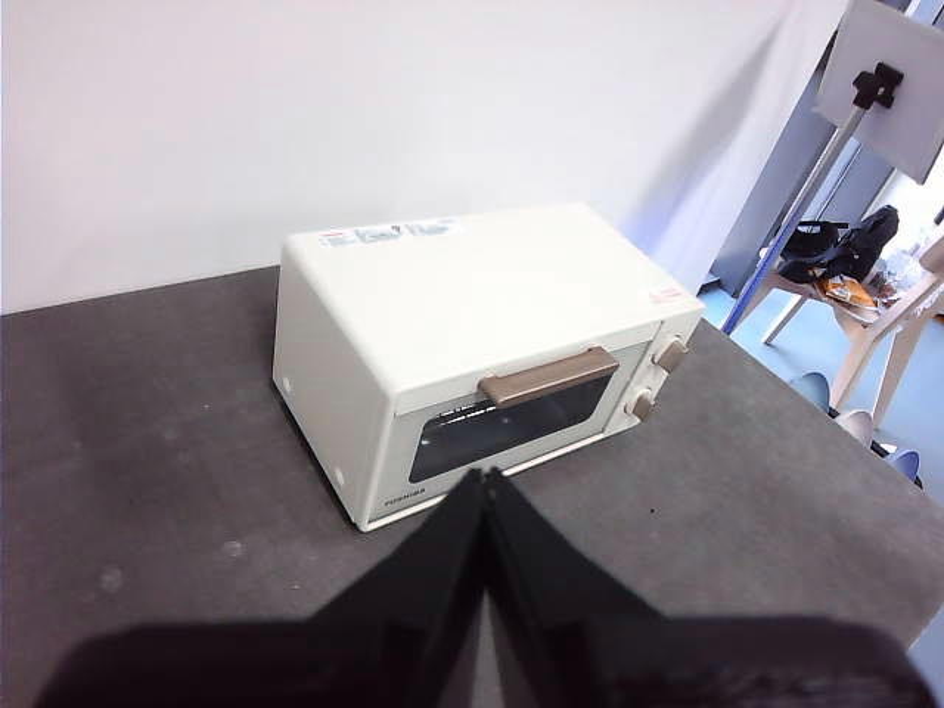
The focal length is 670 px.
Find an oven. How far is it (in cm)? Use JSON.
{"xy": [474, 295], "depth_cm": 57.3}
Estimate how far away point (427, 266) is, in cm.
58.9
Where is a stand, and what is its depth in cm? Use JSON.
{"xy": [816, 174], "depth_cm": 119.7}
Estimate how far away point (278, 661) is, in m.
0.053
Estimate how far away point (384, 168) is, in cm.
88.6
